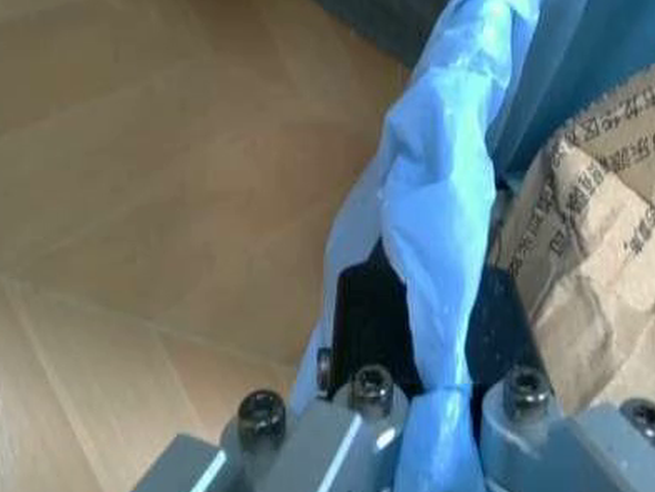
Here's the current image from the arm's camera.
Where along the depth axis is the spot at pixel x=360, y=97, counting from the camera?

about 1117 millimetres

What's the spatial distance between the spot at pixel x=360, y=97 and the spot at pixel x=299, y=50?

about 143 millimetres

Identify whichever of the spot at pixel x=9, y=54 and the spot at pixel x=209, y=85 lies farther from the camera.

the spot at pixel x=209, y=85

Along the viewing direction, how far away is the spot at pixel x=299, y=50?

about 1080 millimetres

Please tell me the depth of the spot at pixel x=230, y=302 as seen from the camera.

about 886 millimetres

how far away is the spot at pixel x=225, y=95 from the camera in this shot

about 983 millimetres

